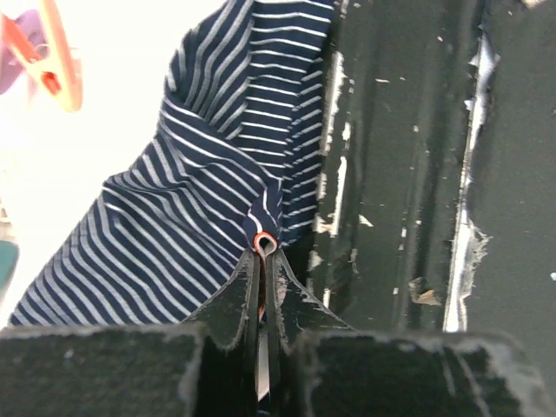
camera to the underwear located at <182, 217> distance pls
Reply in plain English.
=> 167 millimetres or so.
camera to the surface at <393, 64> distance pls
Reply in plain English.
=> 164 millimetres or so.
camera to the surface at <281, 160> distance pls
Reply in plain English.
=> 171 millimetres or so.
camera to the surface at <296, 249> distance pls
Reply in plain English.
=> 174 millimetres or so.
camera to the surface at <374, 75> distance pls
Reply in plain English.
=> 166 millimetres or so.
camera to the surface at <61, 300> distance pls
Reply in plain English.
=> 175 millimetres or so.
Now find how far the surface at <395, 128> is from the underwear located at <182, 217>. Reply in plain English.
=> Somewhere around 101 millimetres.
